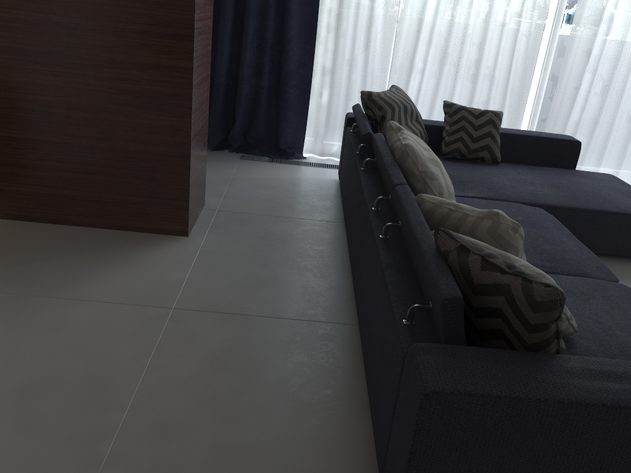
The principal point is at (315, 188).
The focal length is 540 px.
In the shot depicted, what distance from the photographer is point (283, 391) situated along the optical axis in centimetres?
180

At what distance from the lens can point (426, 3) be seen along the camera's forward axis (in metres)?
3.99

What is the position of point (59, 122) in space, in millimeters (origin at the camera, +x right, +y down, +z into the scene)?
(-1228, -312, 2611)

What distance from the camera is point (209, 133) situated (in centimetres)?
427

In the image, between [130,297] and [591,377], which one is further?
[130,297]

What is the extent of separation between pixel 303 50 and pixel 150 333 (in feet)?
8.76

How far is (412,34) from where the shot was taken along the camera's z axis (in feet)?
13.5

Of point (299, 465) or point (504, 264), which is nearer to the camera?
point (504, 264)

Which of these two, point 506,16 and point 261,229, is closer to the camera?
point 261,229

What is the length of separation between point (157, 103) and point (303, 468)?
174cm

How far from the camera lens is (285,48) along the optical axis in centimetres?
407

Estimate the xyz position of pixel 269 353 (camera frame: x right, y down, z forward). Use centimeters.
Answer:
(-17, 60, 198)

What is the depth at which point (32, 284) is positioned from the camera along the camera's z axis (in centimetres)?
224

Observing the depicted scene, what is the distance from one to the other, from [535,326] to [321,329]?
104 cm

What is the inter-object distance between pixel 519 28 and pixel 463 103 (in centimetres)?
68

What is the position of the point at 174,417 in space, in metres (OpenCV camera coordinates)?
(-0.43, 0.69, 1.65)

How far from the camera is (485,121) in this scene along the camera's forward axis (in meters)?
3.60

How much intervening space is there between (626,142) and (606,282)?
264 centimetres

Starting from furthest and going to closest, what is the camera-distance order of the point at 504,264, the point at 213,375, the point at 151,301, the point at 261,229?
1. the point at 261,229
2. the point at 151,301
3. the point at 213,375
4. the point at 504,264

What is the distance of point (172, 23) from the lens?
8.07 ft

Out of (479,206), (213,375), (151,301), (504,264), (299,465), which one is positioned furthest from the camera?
(479,206)

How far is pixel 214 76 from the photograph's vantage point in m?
4.13

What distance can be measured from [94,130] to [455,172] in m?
2.00
